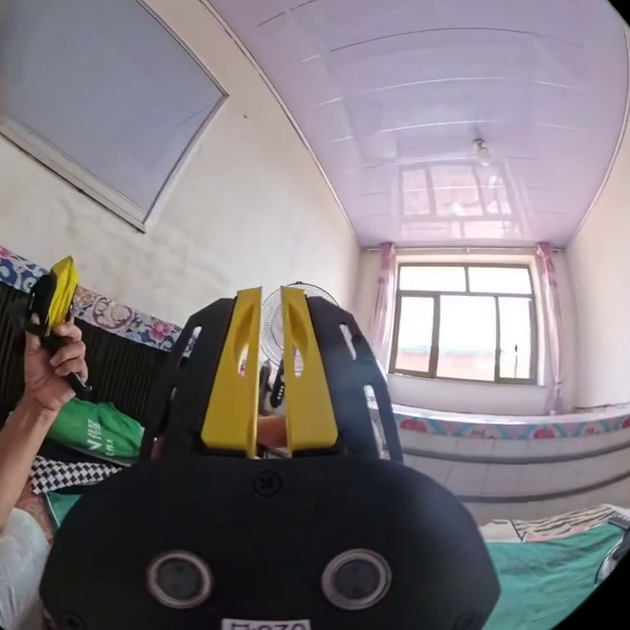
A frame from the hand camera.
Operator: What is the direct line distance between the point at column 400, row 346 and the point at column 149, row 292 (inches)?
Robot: 136.7 in.
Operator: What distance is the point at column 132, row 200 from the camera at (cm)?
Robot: 93.6 cm.
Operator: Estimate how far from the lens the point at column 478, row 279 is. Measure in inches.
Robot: 140.6 in.
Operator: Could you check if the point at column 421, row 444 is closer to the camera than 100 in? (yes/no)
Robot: Yes.
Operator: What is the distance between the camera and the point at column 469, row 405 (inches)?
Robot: 119.5 in.
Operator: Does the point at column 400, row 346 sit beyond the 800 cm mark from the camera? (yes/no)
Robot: No.
